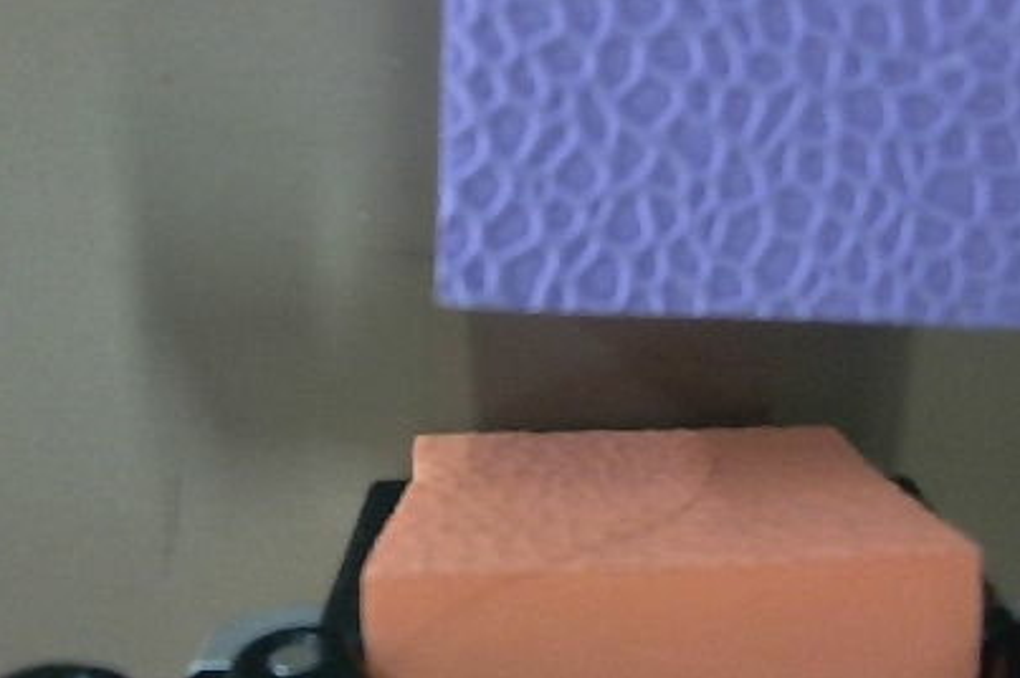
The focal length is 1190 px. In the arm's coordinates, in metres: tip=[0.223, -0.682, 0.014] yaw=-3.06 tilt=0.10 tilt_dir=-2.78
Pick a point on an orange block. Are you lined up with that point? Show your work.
Orange block: pixel (654, 646)
Going straight down, the gripper lands at: (645, 539)
Offset right in the image ~ -0.005 m
Offset up in the image ~ 0.009 m (as if seen from straight overhead; perspective puts the point's pixel below the landing spot)
Image right, in the arm's axes = (cos(yaw), sin(yaw)) = (cos(-3.06), sin(-3.06)) = (-0.997, -0.082)
Image up, in the arm's axes = (-sin(yaw), cos(yaw)) = (0.082, -0.997)
Move = offset right * image right + offset up * image up = -0.005 * (-0.997, -0.082) + 0.009 * (0.082, -0.997) = (0.006, -0.009) m
Target = tip + move = (0.223, -0.682) + (0.006, -0.009) = (0.229, -0.691) m
Distance to move = sqrt(0.006**2 + (-0.009)**2) = 0.011 m
Lined up (within 0.02 m)? 0.011 < 0.02, so yes
